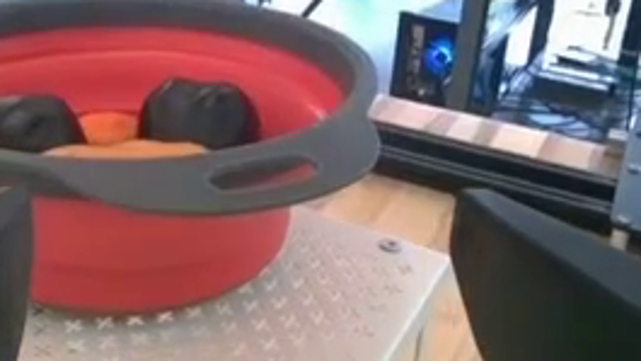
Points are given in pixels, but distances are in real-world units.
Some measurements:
- Kindly provide the distance between the point at (538, 25) and the point at (129, 119).
- 269.9 cm
- Distance of the point at (129, 119) from camera < 20 cm? (yes/no)
- no
- Who is nearer to the camera, the point at (49, 282) or the point at (238, 202)?
- the point at (238, 202)
- How far from the point at (238, 202) is the point at (564, 204)?
- 51.2 cm
- What's the as-the-crow-flies distance from the point at (543, 258) to the point at (49, 282)?
- 20.8 cm
- does the point at (543, 258) sit closer to the lens than the point at (564, 204) does
(yes/no)
- yes
- Say which is more distant from the camera: the point at (156, 90) or the point at (538, 25).
- the point at (538, 25)
